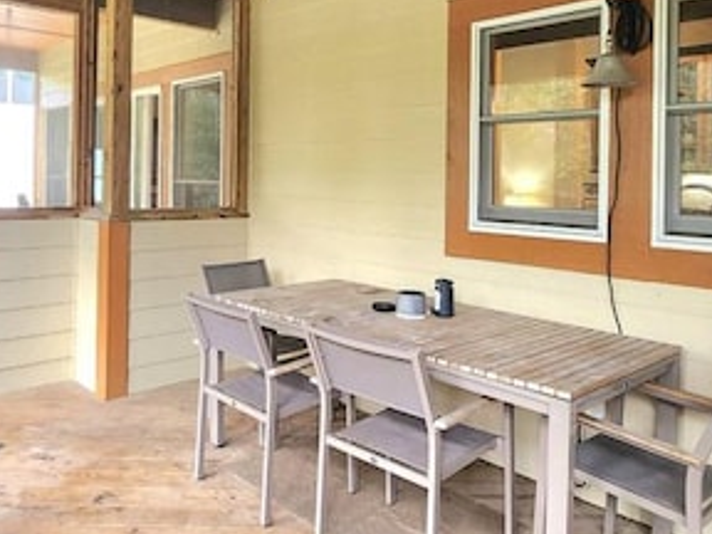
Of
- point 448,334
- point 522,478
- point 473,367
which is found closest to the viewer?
point 473,367

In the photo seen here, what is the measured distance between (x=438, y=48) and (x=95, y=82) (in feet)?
7.52

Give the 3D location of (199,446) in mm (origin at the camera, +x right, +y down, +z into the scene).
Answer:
(-756, 811, 3059)

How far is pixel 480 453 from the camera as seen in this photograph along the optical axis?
8.26 ft

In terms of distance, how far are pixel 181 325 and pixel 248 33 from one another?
86.9 inches

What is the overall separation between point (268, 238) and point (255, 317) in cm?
184

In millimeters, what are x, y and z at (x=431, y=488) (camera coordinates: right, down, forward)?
(220, 713, 2342)

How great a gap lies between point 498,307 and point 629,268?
2.18 ft

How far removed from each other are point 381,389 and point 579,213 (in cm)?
140

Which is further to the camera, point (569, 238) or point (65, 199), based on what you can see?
point (65, 199)

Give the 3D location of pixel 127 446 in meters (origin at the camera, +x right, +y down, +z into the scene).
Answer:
(-1.23, 0.92, 3.40)

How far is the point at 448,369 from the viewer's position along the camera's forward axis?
2404 mm

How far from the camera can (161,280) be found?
4.27m

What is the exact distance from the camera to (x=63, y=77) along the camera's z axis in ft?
13.3

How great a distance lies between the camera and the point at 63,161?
4145 millimetres

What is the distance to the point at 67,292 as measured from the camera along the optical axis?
13.8 feet

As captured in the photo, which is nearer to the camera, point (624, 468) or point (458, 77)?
point (624, 468)

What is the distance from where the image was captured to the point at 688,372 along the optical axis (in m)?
2.90

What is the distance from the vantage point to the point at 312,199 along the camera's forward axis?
4312mm

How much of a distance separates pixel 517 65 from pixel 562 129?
0.42 m

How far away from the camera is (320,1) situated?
412 cm

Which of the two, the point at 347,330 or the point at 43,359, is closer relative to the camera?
the point at 347,330

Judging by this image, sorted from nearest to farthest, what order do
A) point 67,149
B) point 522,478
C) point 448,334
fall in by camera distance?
point 448,334 < point 522,478 < point 67,149
